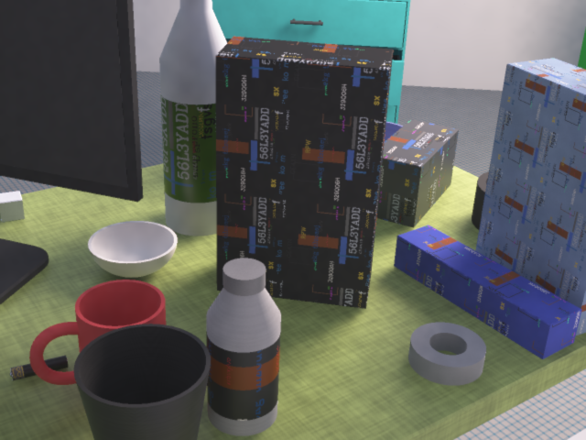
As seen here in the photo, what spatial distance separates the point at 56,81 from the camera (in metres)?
0.612

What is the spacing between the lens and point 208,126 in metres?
0.810

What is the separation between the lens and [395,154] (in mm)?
895

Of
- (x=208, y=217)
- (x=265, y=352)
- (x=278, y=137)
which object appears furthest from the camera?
(x=208, y=217)

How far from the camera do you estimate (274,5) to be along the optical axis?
2447 millimetres

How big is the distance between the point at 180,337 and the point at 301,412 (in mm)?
124

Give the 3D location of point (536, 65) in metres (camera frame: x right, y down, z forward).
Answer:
(0.225, -0.143, 0.734)

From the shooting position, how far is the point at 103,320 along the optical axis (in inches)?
25.11

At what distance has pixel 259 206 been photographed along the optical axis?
0.719 m

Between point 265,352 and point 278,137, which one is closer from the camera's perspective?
point 265,352

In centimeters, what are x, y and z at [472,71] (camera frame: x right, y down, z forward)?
(93.5, -77.3, 411.7)

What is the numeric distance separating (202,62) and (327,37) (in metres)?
1.764

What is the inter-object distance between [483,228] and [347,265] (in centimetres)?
16.8

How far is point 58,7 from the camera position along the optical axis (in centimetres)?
58.4

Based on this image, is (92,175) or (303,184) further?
(303,184)

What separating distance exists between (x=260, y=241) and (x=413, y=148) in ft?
0.876

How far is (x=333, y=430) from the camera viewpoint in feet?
1.972
